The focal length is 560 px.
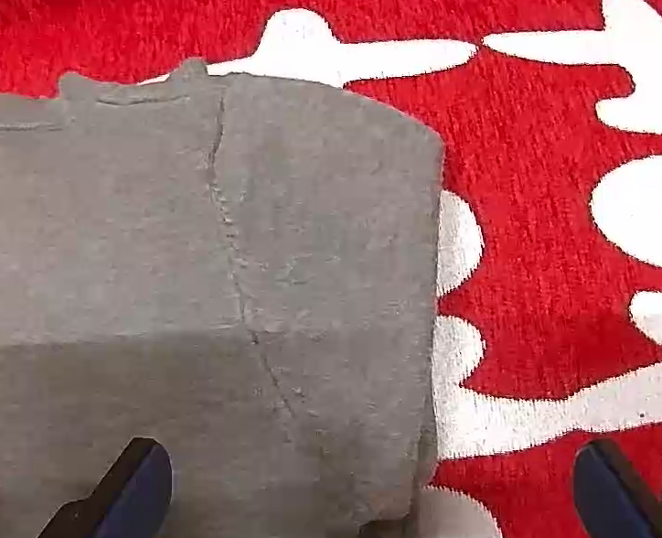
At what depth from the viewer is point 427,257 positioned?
8.34 inches

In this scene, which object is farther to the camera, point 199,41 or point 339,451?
point 199,41

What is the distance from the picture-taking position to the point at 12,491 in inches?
8.13

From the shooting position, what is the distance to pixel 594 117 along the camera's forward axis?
0.266m

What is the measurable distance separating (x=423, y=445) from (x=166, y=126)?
177mm

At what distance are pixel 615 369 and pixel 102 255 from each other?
0.230 meters

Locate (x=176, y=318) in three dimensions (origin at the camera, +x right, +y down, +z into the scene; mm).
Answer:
(-60, 19, 215)

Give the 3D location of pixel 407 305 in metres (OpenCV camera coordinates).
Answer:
(0.028, 0.013, 0.206)

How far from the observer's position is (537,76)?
10.84 inches

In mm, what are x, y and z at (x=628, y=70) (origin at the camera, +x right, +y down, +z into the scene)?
(163, -113, 271)

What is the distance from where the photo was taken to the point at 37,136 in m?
0.263

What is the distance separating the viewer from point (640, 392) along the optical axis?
22.5 cm

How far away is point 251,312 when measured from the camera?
212 mm

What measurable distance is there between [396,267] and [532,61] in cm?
15.4

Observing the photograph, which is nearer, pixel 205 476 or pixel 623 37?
pixel 205 476

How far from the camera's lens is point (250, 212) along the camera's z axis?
0.730 feet

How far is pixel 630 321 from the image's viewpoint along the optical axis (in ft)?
0.769

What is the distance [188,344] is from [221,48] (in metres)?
0.179

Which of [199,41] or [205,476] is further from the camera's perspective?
[199,41]

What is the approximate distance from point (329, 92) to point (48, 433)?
19.0cm

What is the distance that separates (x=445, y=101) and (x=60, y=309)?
207 mm
